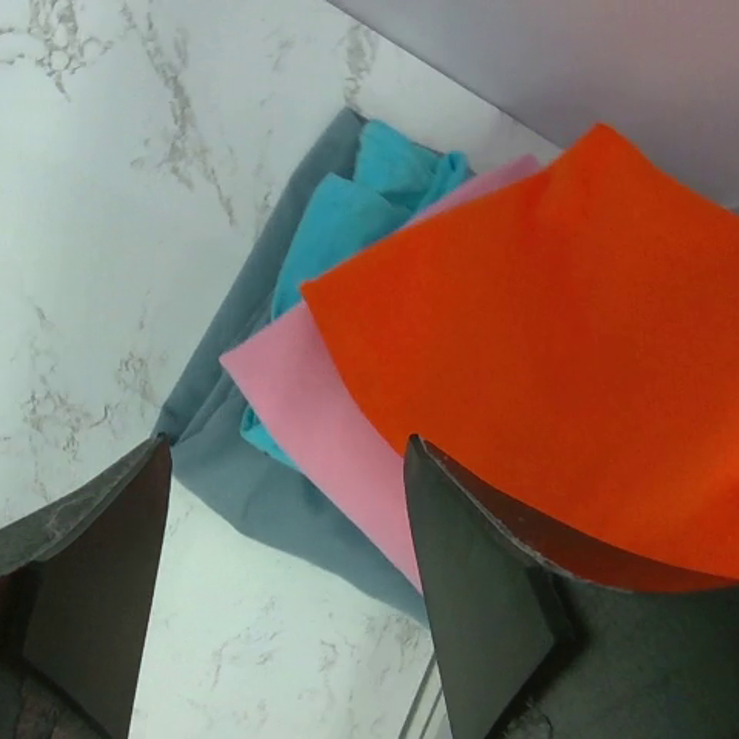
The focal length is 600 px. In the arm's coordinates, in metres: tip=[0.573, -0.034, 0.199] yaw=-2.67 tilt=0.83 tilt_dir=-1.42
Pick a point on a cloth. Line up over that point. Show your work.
Cloth: at (591, 354)
Going straight down, the gripper lands at: (176, 381)
Error right in the image ≈ 0.149 m
Error up in the image ≈ 0.018 m
Image right, in the arm's axes = (cos(yaw), sin(yaw)) = (cos(-2.67), sin(-2.67)) = (-0.891, -0.454)
Image up, in the arm's axes = (-sin(yaw), cos(yaw)) = (0.454, -0.891)
Move = error right × image right + error up × image up = 0.149 × (-0.891, -0.454) + 0.018 × (0.454, -0.891) = (-0.125, -0.084) m
New position = tip + move = (0.573, -0.034) + (-0.125, -0.084) = (0.448, -0.118) m
Distance to move = √((-0.125)² + (-0.084)²) = 0.151 m
Lined up already (within 0.02 m)? 0.151 ≥ 0.02, so no
